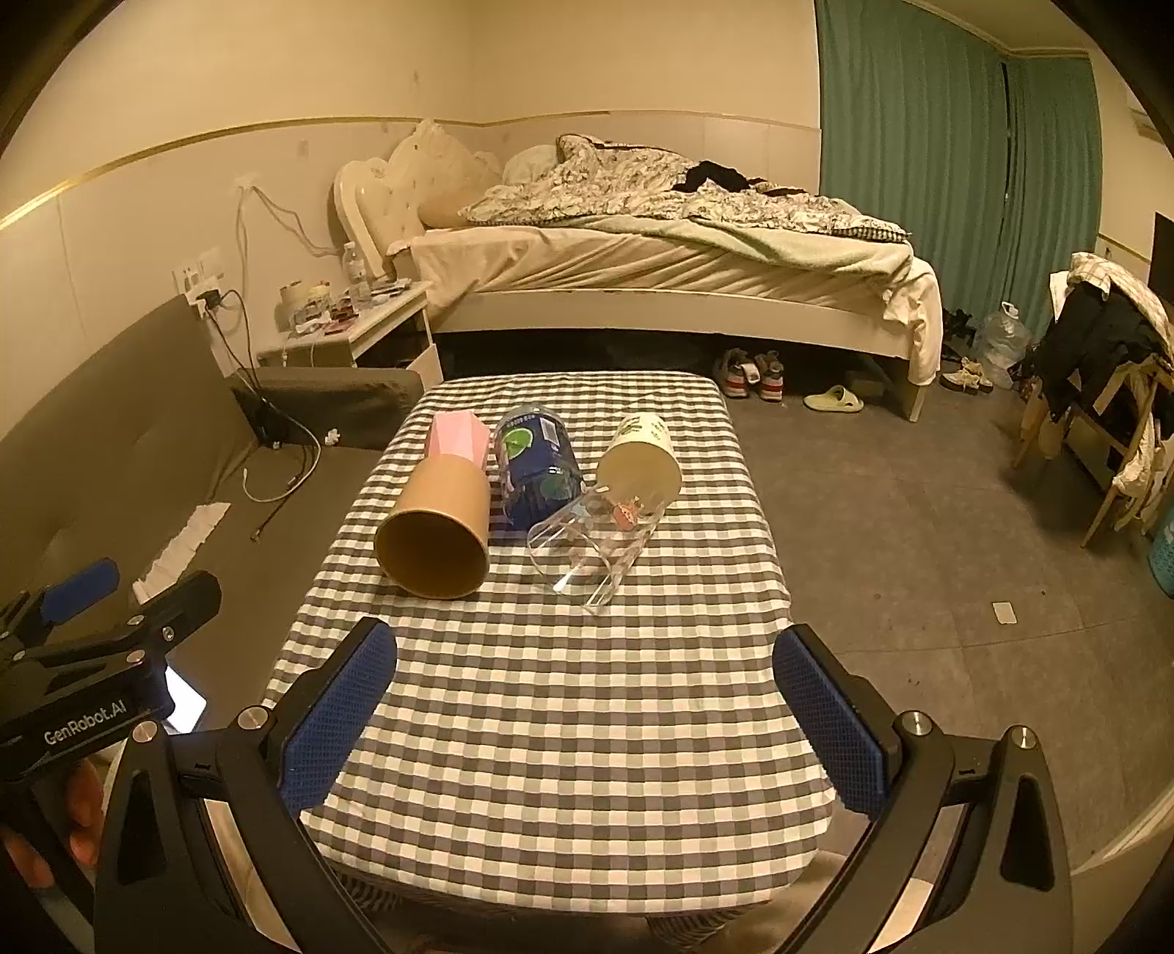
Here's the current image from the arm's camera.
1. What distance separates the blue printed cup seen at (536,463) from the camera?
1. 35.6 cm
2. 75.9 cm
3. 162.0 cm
1.
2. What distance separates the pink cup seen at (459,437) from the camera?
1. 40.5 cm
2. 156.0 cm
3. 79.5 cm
1.
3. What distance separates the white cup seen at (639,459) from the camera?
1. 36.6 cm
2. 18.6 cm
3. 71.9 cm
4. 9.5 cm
1.
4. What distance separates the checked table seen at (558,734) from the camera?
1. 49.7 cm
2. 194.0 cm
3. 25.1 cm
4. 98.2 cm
3.
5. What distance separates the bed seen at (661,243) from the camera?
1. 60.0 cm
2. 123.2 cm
2.
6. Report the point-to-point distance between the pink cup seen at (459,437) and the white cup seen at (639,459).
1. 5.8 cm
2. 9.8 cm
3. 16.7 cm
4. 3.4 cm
3.
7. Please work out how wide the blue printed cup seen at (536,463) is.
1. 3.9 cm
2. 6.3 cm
2.
